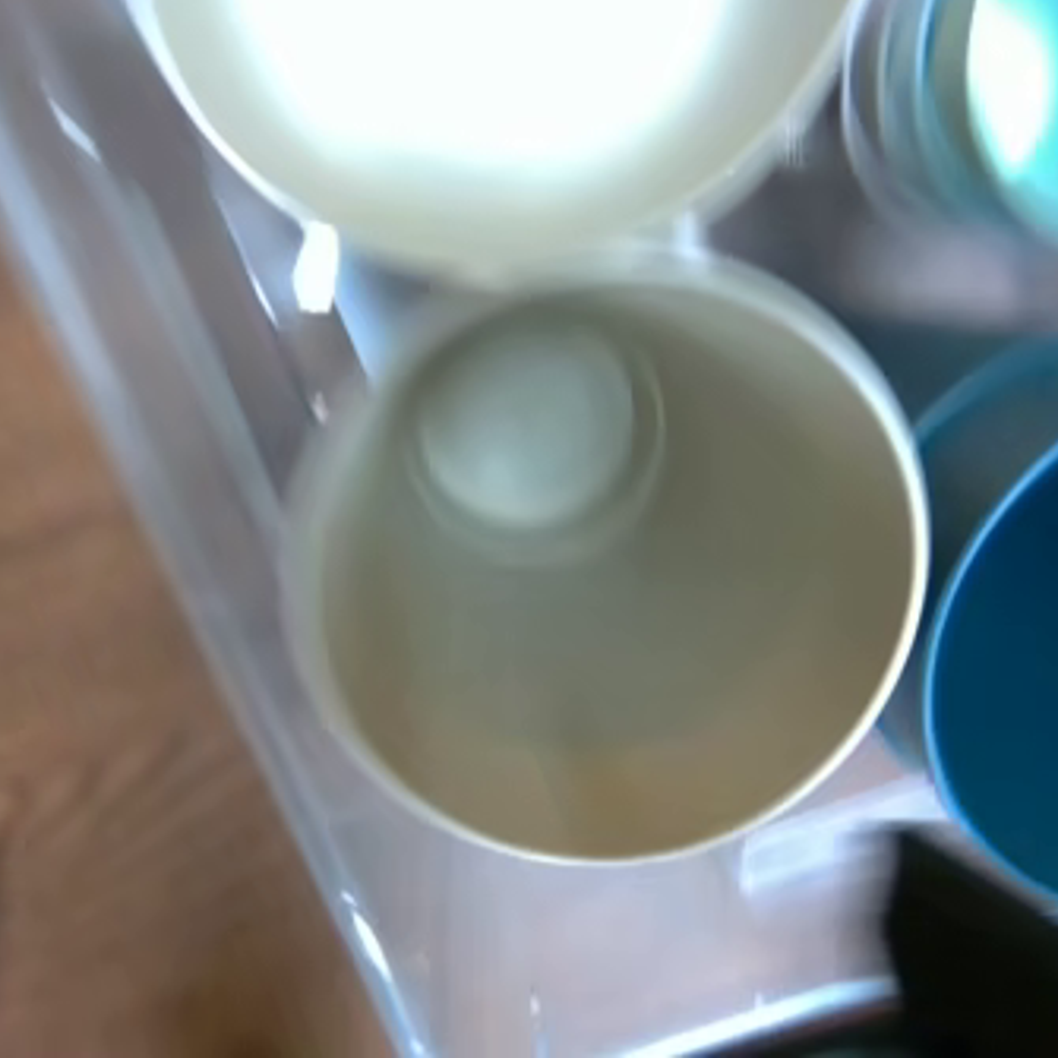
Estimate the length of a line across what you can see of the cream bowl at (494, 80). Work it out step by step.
True span ≈ 14.5 cm
Edges: (181, 102), (813, 102)
Span in pixels = 813 - 181 = 632 px
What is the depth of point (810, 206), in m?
0.328
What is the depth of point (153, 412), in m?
0.348
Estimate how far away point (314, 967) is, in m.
0.405
